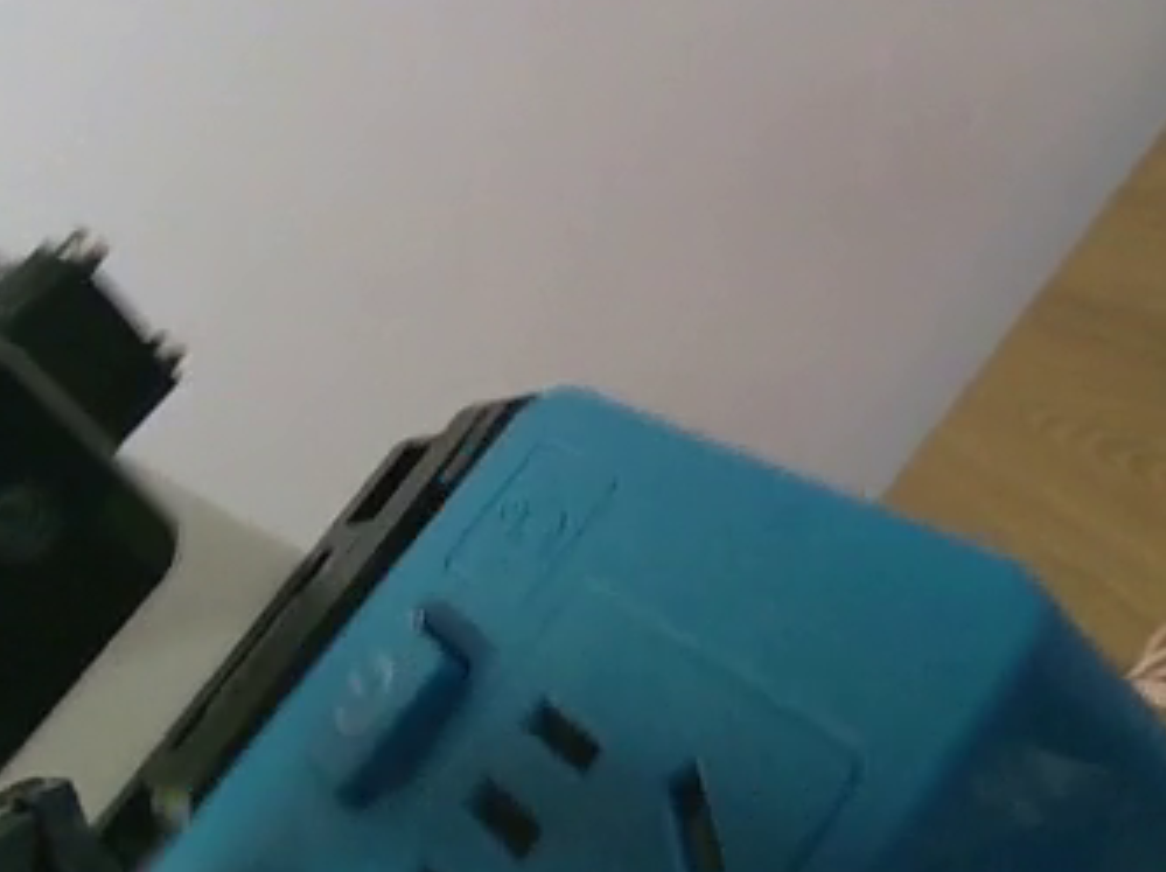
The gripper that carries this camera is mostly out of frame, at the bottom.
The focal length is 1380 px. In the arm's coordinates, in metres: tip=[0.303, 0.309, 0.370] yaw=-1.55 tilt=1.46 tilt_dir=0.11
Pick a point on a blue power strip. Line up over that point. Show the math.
Blue power strip: pixel (709, 845)
Spot straight below the gripper: (765, 847)
Error right in the picture ≈ 0.007 m, ignoring height (the point only appears left of the landing spot because of the viewpoint)
Error up in the picture ≈ -0.010 m
Picture right, in the arm's axes = (cos(yaw), sin(yaw)) = (cos(-1.55), sin(-1.55)) = (0.021, -1.000)
Picture up, in the arm's axes = (-sin(yaw), cos(yaw)) = (1.000, 0.021)
Move = error right * picture right + error up * picture up = 0.007 * (0.021, -1.000) + (-0.010) * (1.000, 0.021) = (-0.010, -0.007) m
Goal = tip + move = (0.303, 0.309) + (-0.010, -0.007) = (0.293, 0.302) m
Distance to move = sqrt((-0.010)^2 + (-0.007)^2) = 0.012 m
Lined up before moving (within 0.02 m)? 0.012 < 0.02, so yes
